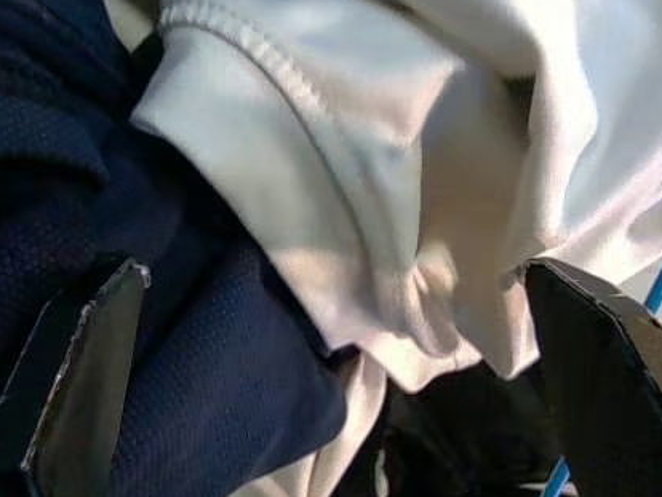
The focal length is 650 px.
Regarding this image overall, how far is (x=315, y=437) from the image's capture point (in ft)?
0.489

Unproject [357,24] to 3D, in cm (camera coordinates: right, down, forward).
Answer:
(0.5, -3.9, 11.1)

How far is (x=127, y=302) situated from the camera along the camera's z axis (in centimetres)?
9.3

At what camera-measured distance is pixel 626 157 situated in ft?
0.387

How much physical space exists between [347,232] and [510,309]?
0.032 meters

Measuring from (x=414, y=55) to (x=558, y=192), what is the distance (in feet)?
0.108

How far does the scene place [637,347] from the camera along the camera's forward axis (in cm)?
8.2

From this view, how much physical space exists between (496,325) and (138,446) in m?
0.065

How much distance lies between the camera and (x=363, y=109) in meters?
0.107

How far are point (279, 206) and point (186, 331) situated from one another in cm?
2.7

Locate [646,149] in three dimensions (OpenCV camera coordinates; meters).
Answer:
(0.055, -0.017, 0.115)

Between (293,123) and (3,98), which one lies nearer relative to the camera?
(3,98)

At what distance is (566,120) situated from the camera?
0.105 meters

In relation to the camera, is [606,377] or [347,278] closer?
[606,377]

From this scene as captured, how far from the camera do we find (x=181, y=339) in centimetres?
11.0

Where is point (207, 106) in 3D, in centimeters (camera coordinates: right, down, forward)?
(-2.1, -2.4, 10.7)

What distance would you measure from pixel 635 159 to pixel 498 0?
3.8cm

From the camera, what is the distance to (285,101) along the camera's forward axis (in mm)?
109

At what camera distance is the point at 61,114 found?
9.5 centimetres

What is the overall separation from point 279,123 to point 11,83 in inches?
1.68

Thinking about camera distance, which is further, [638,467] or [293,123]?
[293,123]
